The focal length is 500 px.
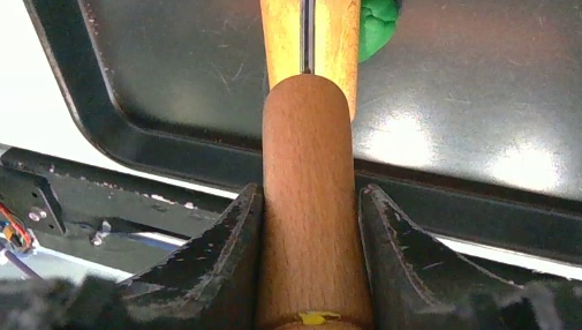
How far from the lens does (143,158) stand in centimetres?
33.3

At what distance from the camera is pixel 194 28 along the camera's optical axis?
0.873 ft

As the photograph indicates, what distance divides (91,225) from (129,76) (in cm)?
19.0

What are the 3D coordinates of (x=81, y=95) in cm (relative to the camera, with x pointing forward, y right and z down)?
(31.0, -12.9, -4.3)

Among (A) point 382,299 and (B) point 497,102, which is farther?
(B) point 497,102

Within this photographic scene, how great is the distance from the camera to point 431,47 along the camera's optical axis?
22.8 centimetres

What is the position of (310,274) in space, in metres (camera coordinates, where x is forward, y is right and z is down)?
(0.111, 0.004, 0.024)

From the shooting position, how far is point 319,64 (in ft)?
0.633

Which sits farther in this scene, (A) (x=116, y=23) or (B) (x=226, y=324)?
(A) (x=116, y=23)

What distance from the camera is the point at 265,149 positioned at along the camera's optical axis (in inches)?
5.77

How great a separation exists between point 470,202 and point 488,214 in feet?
0.037

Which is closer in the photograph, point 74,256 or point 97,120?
point 97,120

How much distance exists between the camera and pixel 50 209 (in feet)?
1.439

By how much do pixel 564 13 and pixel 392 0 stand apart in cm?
7.2

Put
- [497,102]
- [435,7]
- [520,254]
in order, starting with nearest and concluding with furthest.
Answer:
[435,7]
[497,102]
[520,254]

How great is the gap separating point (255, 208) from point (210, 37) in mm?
164

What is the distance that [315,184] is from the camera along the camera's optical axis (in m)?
0.128

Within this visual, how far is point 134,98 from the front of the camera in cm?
32.1

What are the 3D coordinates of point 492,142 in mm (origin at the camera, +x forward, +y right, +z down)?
(254, 106, -12)

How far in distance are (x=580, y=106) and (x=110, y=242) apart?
0.384 meters

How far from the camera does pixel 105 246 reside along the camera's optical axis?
1.503 feet

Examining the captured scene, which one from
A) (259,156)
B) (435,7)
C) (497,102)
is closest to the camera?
(435,7)

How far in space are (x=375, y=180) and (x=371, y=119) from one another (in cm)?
4.5
